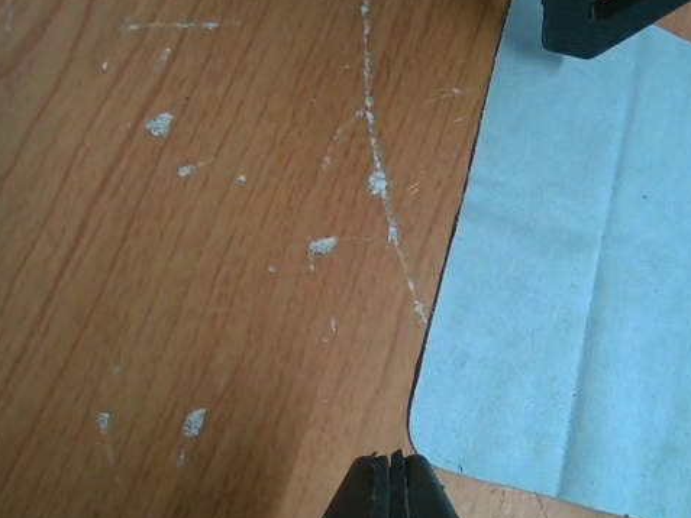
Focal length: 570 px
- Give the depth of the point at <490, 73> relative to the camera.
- Approx. 6.0 in
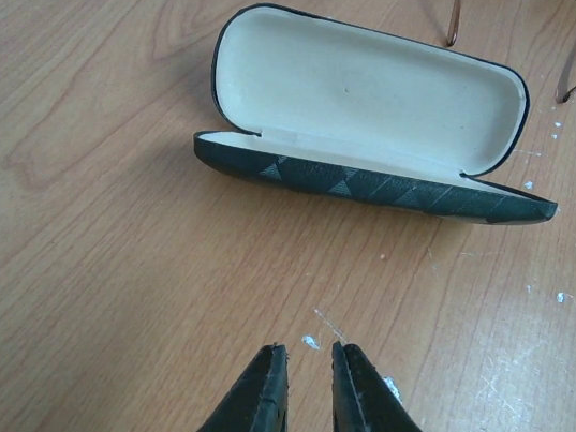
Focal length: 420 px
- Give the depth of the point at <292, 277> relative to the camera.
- Approx. 7.3 in
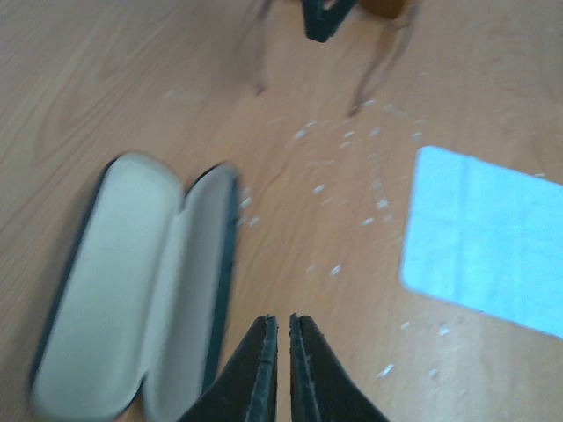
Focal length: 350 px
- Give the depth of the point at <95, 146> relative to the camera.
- Approx. 11.0 in
